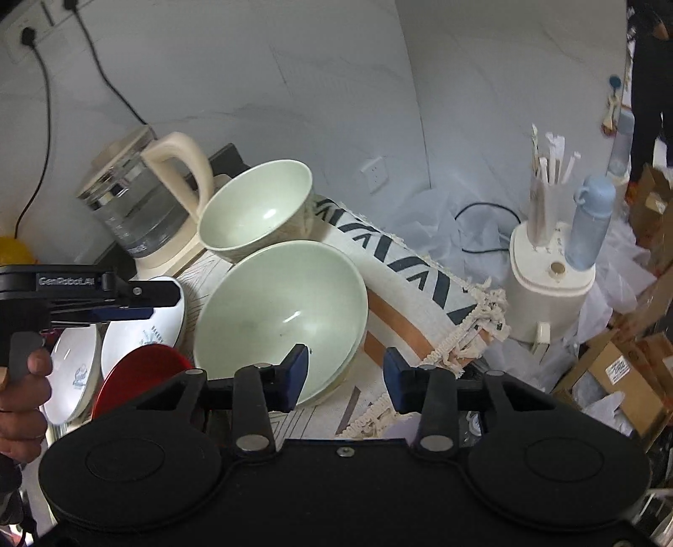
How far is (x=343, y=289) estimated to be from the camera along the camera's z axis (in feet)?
0.848

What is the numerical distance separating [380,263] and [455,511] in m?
0.294

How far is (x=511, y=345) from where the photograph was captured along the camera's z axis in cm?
61.8

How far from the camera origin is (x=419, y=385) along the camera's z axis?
0.093 m

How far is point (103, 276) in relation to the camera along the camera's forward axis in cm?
13.0

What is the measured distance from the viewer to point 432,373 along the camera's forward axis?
0.092 m

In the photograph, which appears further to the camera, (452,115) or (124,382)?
(452,115)

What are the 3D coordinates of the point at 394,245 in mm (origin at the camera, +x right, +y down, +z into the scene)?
(53, -35, 336)

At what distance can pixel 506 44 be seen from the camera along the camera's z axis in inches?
18.73

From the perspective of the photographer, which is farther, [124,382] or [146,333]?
[146,333]

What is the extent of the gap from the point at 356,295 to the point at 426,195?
0.862m

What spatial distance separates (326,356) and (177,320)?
0.714 feet

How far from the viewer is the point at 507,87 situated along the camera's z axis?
0.563 meters

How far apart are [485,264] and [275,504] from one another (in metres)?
0.928

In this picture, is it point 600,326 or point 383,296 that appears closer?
point 383,296

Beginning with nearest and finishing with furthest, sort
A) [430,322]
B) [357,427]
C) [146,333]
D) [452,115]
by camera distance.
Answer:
1. [357,427]
2. [430,322]
3. [146,333]
4. [452,115]

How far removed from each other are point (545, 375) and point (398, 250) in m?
0.562

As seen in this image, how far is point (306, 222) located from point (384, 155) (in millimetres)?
630

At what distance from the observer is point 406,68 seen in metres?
0.728

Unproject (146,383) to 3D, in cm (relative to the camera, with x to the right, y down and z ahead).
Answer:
(-20.7, 10.9, 26.4)

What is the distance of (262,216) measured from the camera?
0.408 m

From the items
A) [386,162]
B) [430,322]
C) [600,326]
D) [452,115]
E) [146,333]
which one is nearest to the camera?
[430,322]

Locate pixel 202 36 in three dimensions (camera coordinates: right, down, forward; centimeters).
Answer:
(-25.7, -43.5, 39.4)
